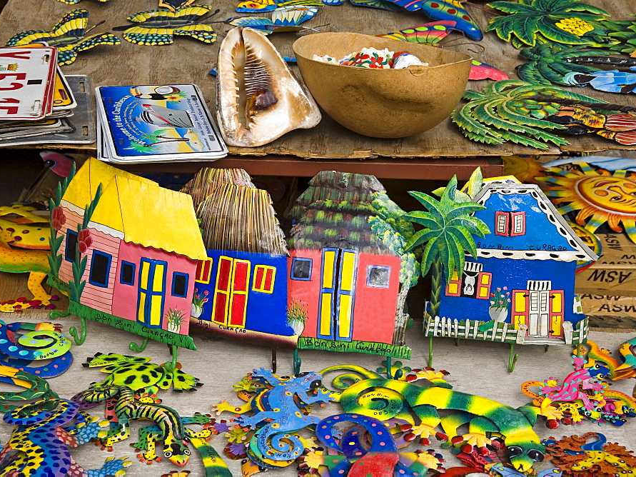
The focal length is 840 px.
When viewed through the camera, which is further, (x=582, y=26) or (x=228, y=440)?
(x=582, y=26)

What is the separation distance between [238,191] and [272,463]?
74cm

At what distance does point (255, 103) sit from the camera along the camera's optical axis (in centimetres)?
237

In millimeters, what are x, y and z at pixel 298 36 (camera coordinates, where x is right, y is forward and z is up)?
(-68, 2963, 711)

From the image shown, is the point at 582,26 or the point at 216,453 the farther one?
the point at 582,26

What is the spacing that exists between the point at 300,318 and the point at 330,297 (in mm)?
102

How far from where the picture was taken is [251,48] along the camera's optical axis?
2443 mm

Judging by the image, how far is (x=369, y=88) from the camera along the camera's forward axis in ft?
7.19

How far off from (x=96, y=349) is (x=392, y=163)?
38.9 inches

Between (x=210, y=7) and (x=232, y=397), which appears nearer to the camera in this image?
(x=232, y=397)

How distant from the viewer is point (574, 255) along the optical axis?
228cm

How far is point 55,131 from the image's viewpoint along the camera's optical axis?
232 centimetres

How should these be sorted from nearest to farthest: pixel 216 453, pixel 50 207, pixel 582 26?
pixel 216 453
pixel 50 207
pixel 582 26

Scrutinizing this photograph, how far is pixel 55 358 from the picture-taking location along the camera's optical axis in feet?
7.69

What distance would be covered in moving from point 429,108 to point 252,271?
2.13 ft

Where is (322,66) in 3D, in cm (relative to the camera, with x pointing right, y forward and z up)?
(1, 222, 45)

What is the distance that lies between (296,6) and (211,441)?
65.8 inches

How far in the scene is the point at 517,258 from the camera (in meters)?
2.29

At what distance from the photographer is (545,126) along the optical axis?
92.9 inches

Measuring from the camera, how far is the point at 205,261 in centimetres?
235

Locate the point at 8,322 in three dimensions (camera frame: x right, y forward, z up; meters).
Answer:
(-0.90, 2.47, -0.25)

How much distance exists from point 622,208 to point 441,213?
0.96 metres

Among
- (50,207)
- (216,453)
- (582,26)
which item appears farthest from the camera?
(582,26)
